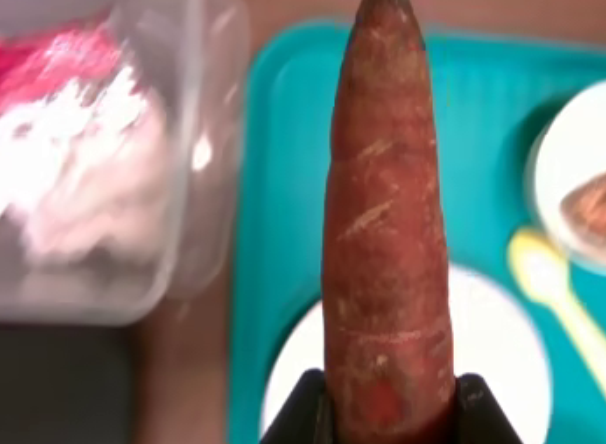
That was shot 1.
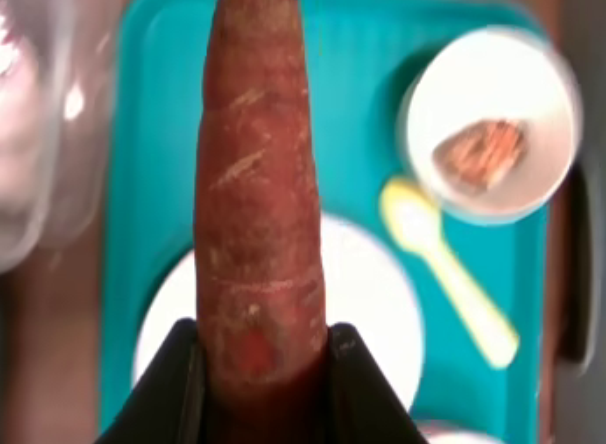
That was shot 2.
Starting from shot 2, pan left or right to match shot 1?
left
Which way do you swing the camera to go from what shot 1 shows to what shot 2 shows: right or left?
right
